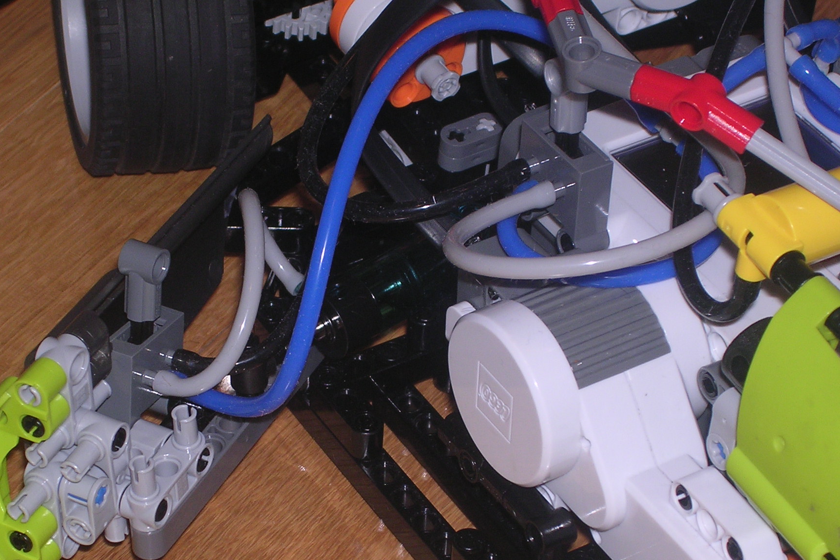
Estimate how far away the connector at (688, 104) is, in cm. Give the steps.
Endpoints: (639, 68), (753, 133)
Real span ≈ 2.5 cm
Span in pixels = √((753 − 639)² + (133 − 68)²) = 131 px
Focal length ≈ 3310 px
Distance = focal length × real span ÷ span in pixels = 3310 × 2.5 ÷ 131 = 63.2 cm
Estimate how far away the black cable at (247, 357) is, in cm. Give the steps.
Endpoints: (171, 367), (298, 309)
Real span ≈ 2.9 cm
Span in pixels = √((298 − 171)² + (367 − 309)²) = 140 px
Distance = focal length × real span ÷ span in pixels = 3310 × 2.9 ÷ 140 = 68.6 cm
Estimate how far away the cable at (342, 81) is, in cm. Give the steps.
Endpoints: (310, 194), (537, 22)
Real span ≈ 6.0 cm
Span in pixels = √((537 − 310)² + (194 − 22)²) = 285 px
Distance = focal length × real span ÷ span in pixels = 3310 × 6.0 ÷ 285 = 69.7 cm
